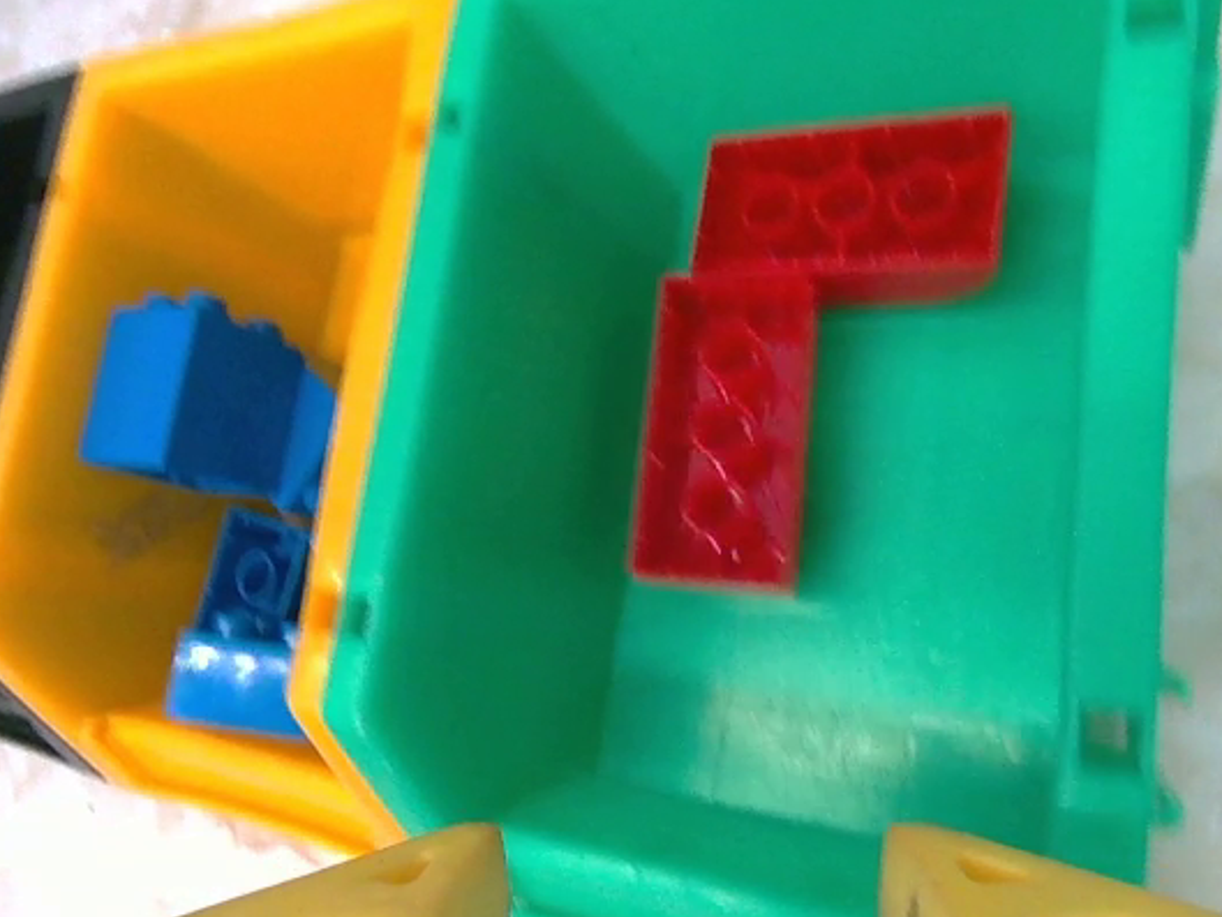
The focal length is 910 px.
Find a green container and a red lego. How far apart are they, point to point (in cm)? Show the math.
Green container: at (696, 761), depth ≈ 20.0 cm
Red lego: at (885, 211), depth ≈ 18.1 cm
Offset across the image ≈ 12.1 cm
Depth offset = 20.0 - 18.1 = 1.9 cm
Distance = sqrt(offset across the image^2 + depth offset^2) = sqrt(12.1^2 + 1.9^2) = 12.2 cm
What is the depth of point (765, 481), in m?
0.182
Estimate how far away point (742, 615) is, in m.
0.201
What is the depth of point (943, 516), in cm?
18.7
